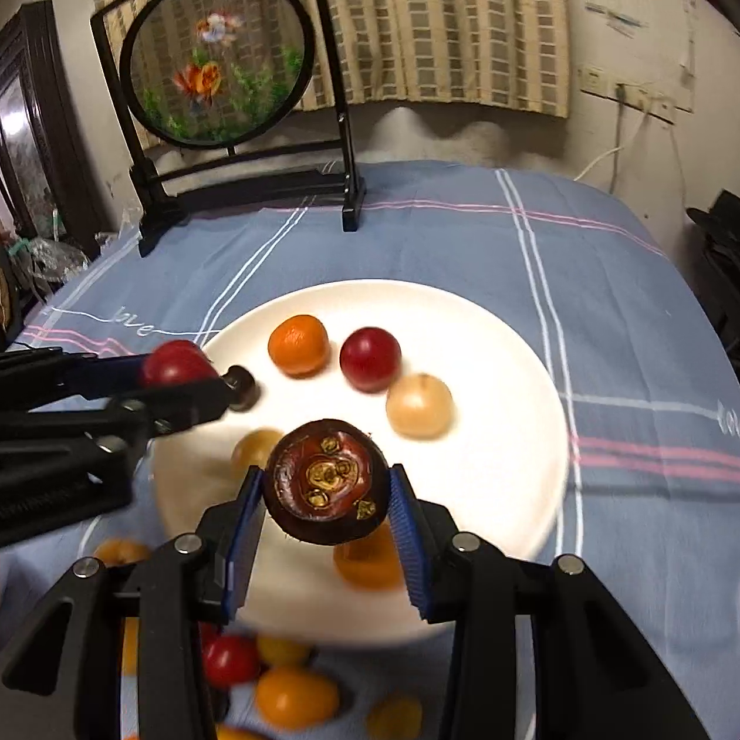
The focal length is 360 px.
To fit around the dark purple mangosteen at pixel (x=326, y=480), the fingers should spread four centimetres.
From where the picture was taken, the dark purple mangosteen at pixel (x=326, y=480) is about eleven centimetres away.
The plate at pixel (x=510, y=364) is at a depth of twenty-two centimetres.
